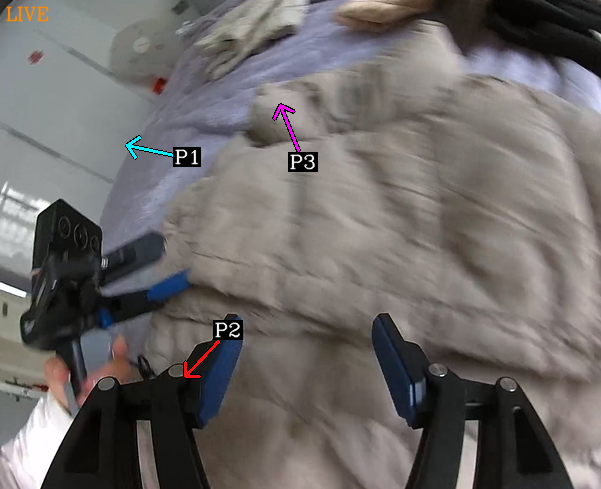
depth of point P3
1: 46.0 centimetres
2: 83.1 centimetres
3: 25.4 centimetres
3
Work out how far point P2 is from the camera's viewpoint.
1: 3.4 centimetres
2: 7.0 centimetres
2
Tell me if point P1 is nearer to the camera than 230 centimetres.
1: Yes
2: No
1
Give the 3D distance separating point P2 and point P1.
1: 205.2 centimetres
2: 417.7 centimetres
1
